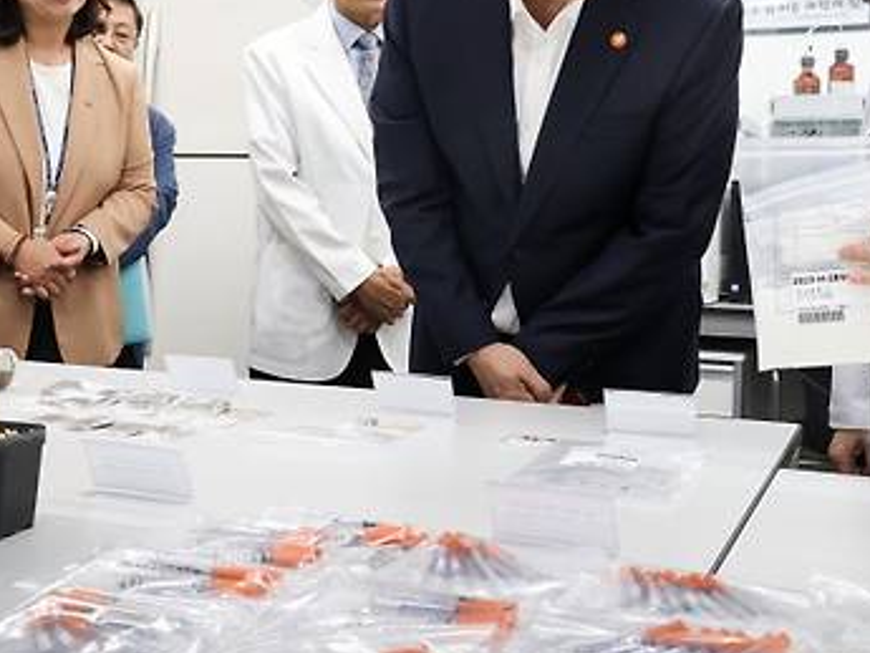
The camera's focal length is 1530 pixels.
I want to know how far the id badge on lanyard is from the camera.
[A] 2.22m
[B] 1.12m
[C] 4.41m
A

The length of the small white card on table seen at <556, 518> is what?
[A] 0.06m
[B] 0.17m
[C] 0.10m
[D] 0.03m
C

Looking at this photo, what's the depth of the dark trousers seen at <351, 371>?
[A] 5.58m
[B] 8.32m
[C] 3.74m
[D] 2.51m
D

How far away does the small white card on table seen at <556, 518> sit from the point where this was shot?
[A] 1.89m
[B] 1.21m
B

